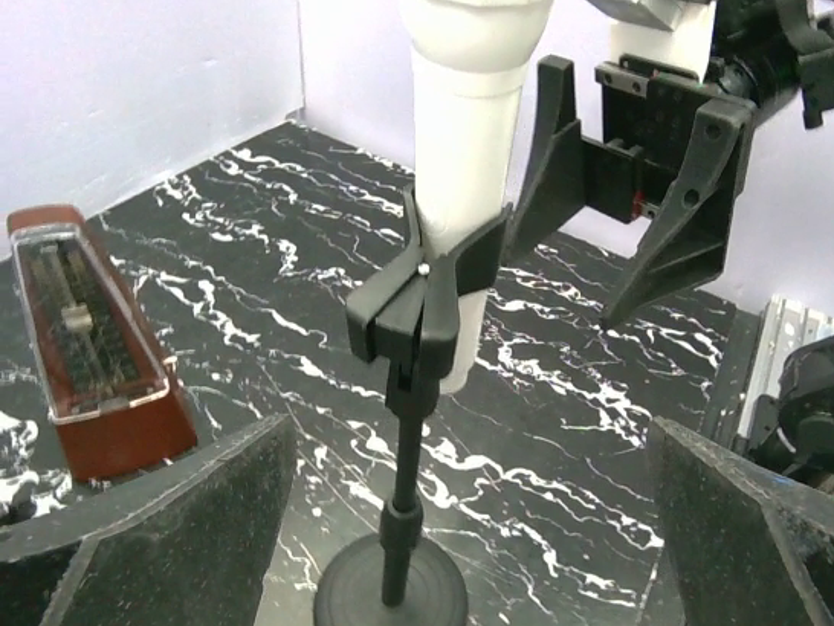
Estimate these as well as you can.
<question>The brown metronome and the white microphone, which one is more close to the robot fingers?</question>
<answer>white microphone</answer>
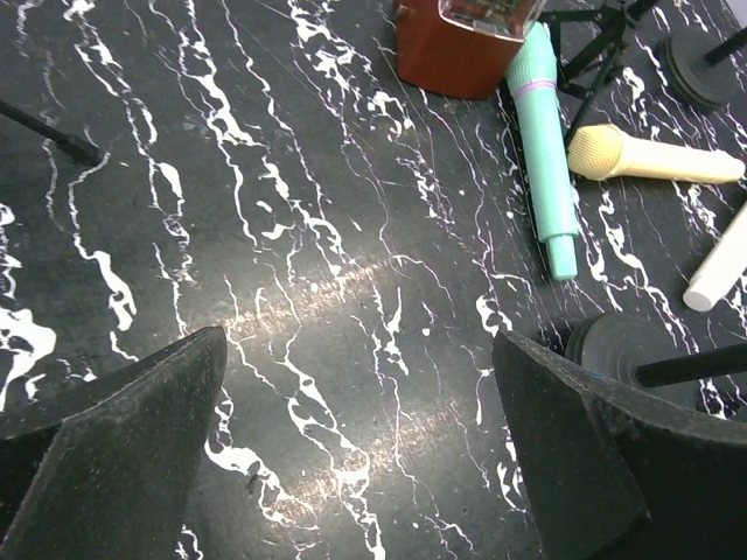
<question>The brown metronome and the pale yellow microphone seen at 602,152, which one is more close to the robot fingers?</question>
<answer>brown metronome</answer>
